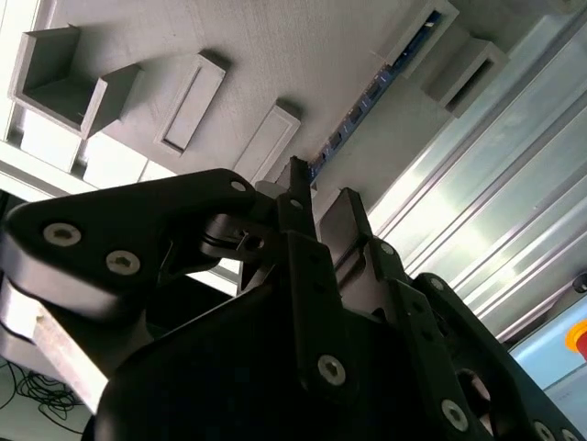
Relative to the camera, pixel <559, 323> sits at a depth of 10.5 inches.
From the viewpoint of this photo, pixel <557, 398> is 12.3 inches away.
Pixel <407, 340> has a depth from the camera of 3.3 inches.
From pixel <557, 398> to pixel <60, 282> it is 15.5 inches.
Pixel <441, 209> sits 9.9 inches from the camera.
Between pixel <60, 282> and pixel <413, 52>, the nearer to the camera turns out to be pixel <60, 282>.
